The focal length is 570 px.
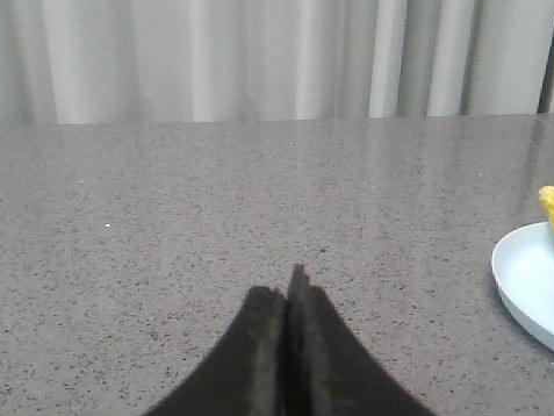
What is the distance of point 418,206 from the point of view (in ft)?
1.768

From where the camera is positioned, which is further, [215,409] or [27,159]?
[27,159]

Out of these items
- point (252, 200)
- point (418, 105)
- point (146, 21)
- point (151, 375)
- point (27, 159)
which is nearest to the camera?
point (151, 375)

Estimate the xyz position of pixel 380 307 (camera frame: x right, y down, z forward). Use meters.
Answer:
(0.072, 0.069, 0.398)

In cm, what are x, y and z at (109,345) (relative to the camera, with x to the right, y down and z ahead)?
(-10.5, 8.6, 36.4)

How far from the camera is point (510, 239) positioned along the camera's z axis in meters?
0.443

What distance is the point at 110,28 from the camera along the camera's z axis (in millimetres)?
706

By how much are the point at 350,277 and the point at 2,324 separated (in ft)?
0.792

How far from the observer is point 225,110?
767 millimetres

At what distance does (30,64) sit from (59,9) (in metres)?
0.091

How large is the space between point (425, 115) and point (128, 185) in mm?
429

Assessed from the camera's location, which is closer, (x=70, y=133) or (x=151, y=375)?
(x=151, y=375)

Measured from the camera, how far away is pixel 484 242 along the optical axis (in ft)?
1.573

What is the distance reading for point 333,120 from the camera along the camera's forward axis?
2.541 ft

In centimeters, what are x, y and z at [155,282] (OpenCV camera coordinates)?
(-9.0, 5.5, 42.5)

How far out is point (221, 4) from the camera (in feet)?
2.300

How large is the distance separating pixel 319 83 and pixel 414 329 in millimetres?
456

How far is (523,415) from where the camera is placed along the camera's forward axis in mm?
313

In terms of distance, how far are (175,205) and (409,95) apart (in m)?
0.408

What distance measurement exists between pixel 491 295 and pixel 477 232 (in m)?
0.095

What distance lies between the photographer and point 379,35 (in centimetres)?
73.8

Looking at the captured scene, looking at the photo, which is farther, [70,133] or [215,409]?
[70,133]

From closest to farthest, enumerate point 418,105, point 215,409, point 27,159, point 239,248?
point 215,409 → point 239,248 → point 27,159 → point 418,105
